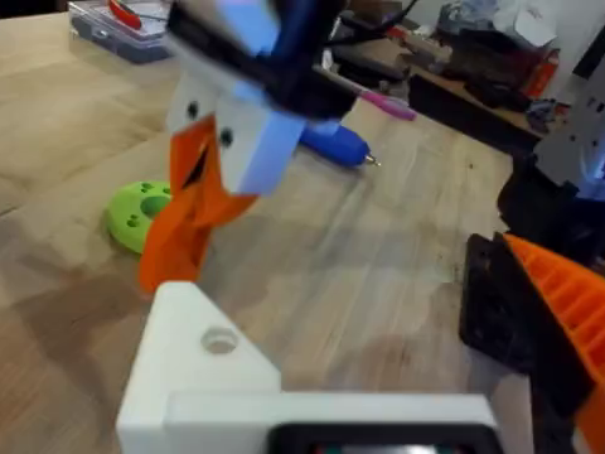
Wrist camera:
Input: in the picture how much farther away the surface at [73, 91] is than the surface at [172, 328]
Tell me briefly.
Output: 425 mm farther.
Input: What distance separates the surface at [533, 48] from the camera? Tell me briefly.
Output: The surface at [533, 48] sits about 1900 mm away.
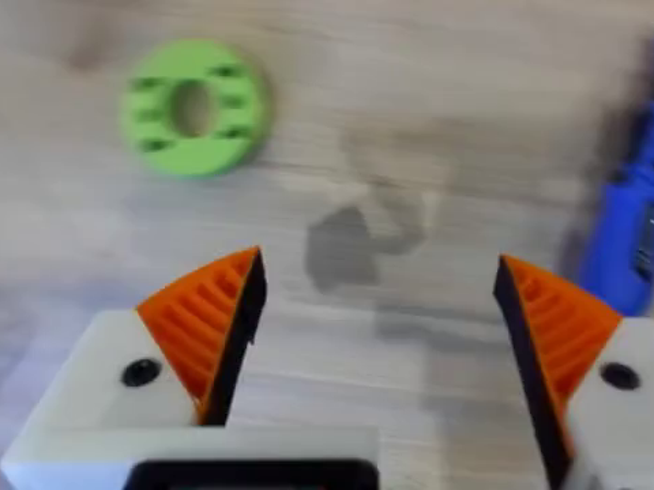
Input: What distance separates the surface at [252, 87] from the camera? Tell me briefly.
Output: The surface at [252, 87] sits about 340 mm away.
